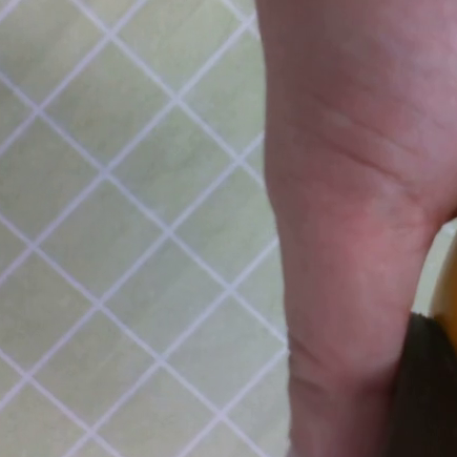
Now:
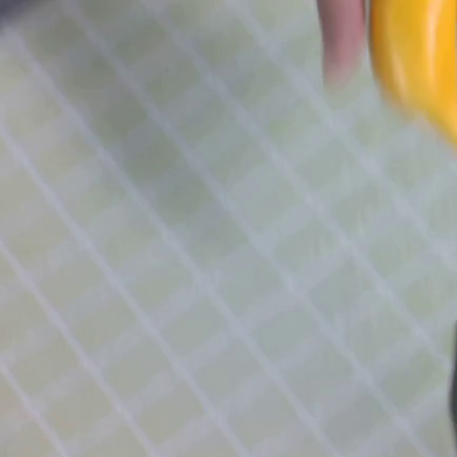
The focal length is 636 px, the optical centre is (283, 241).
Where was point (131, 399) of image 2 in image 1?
out of view
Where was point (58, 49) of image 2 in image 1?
out of view
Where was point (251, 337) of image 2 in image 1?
out of view
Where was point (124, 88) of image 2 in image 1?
out of view
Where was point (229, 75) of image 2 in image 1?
[146, 194]
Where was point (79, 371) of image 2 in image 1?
out of view
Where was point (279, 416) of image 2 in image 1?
out of view
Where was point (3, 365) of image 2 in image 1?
out of view
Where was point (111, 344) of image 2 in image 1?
out of view
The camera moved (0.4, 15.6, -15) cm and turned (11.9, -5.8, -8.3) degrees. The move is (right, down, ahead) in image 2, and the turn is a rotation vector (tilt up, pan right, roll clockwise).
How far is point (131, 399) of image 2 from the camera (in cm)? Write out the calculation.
Match in image 1: out of view, so can't triangulate
Estimated depth ~ 43.8 cm
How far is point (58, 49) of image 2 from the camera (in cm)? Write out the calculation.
Match in image 1: out of view, so can't triangulate
Estimated depth ~ 47.7 cm
